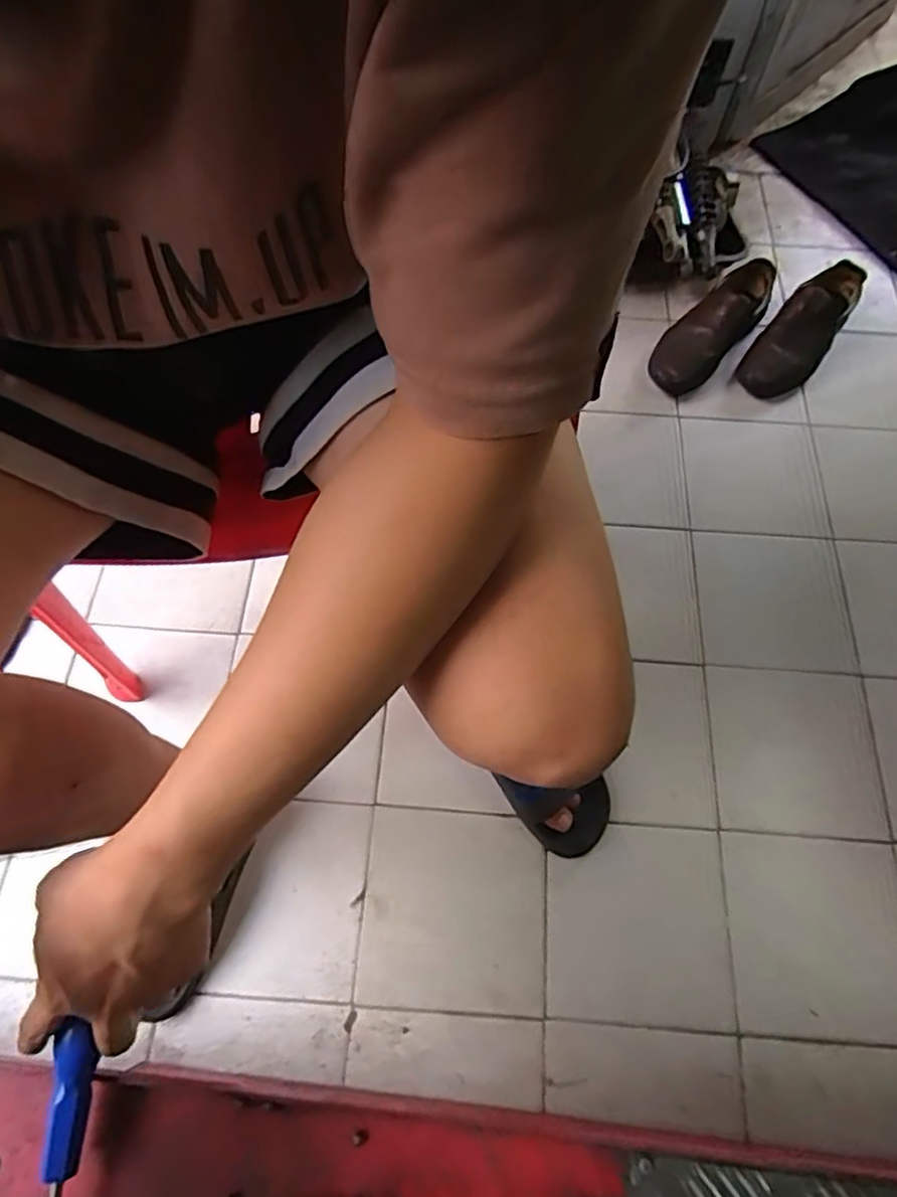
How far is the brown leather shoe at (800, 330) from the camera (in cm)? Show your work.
Edges: (854, 264), (754, 398)
Actual span across the line of sight ≈ 26.5 cm
Apparent span = √((854 − 754)² + (398 − 264)²) = 167 px
Focal length ≈ 650 px
Distance = focal length × actual span ÷ apparent span = 650 × 26.5 ÷ 167 = 103.1 cm
